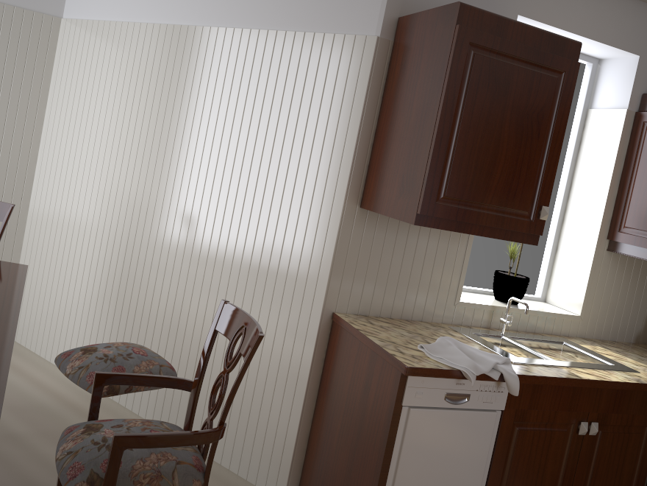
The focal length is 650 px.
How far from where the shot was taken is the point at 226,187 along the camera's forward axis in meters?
2.98

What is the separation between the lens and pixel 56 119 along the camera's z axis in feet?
12.3

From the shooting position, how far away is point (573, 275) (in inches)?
129

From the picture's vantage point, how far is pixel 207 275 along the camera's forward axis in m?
3.04

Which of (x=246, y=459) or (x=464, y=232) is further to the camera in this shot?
(x=246, y=459)

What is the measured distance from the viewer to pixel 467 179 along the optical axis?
2288 mm

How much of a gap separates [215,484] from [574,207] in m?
2.17

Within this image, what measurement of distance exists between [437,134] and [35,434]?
216 centimetres

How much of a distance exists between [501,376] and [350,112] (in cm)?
116

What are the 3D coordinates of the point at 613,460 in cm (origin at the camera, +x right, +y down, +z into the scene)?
(114, 85, 263)

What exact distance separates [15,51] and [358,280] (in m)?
2.52

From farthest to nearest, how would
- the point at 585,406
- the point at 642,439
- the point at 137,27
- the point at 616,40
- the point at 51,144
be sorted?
the point at 51,144
the point at 137,27
the point at 616,40
the point at 642,439
the point at 585,406

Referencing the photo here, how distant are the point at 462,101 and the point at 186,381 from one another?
129cm

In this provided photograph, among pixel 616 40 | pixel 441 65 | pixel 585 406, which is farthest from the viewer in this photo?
pixel 616 40

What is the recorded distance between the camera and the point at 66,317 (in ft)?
12.0

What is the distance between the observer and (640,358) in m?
3.04

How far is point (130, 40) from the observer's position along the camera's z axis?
3395mm

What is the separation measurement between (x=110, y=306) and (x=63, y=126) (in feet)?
3.67

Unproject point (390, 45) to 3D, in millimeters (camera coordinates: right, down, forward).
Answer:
(271, -794, 2574)

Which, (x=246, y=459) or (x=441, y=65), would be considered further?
(x=246, y=459)

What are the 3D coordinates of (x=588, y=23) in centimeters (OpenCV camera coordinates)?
(121, -100, 293)

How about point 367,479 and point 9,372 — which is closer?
point 367,479

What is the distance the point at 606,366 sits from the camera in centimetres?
271
